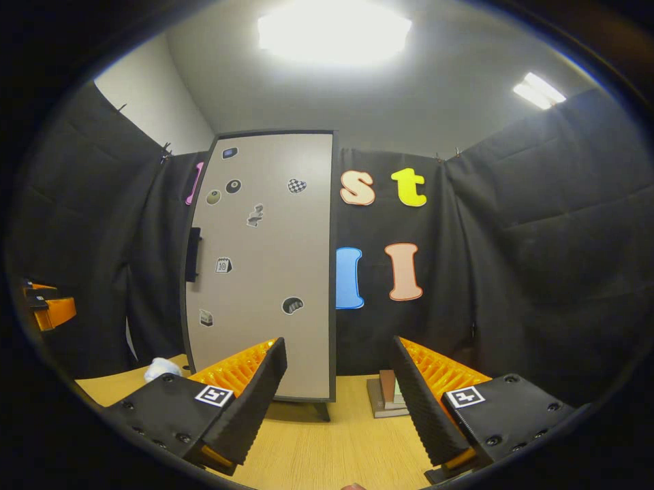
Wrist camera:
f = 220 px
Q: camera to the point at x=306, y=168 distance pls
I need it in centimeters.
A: 51.7 centimeters.
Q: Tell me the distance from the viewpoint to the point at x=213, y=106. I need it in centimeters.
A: 185.6 centimeters.
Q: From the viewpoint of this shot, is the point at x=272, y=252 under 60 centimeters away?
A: Yes.
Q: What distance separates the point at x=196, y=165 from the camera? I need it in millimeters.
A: 1107 millimeters.
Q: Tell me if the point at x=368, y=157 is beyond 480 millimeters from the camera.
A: Yes.
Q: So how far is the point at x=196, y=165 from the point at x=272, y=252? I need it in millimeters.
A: 1130 millimeters.
